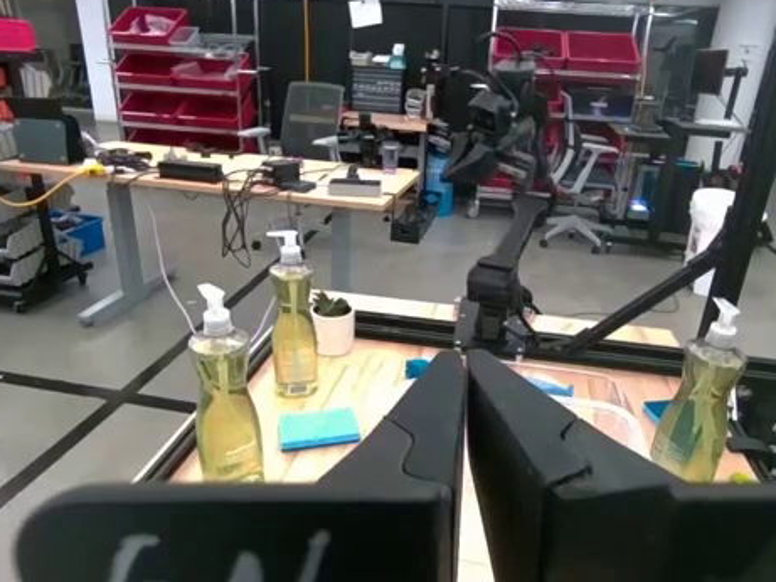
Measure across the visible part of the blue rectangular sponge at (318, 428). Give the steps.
Real span ≈ 10.4 cm
Edge pixels: (279, 433), (358, 424)
Span in pixels = sqrt((358 - 279)^2 + (433 - 424)^2) = 80 px
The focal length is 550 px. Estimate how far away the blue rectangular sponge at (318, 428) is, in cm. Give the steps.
Depth = focal length * real span / span in pixels = 550 * 10.4 / 80 = 71.5 cm
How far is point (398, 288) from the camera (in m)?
3.20
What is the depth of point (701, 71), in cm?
351.9
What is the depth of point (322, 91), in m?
3.54
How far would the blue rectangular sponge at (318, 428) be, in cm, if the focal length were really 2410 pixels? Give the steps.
Depth = focal length * real span / span in pixels = 2410 * 10.4 / 80 = 313.3 cm
